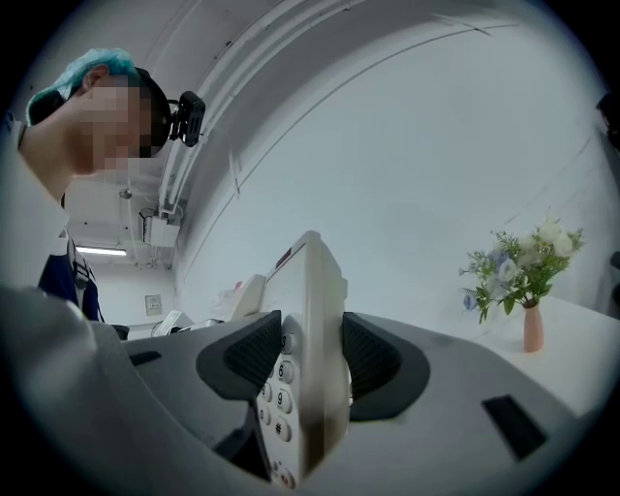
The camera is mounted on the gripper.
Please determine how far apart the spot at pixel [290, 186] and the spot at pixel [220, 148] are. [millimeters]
1592
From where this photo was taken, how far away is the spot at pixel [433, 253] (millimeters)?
399
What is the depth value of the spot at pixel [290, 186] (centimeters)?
78.3
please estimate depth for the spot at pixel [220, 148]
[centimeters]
152.6
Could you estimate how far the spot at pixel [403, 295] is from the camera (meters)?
0.447
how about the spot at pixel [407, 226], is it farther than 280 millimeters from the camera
Yes
